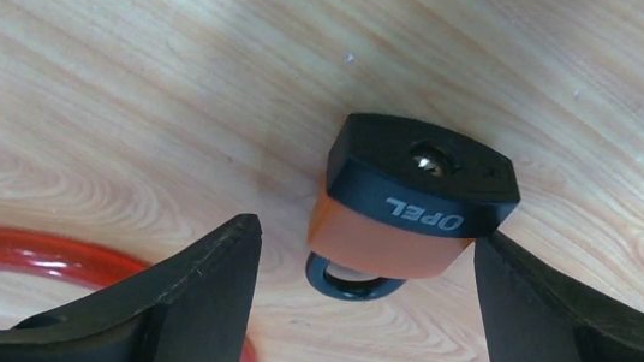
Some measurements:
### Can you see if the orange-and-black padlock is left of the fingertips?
No

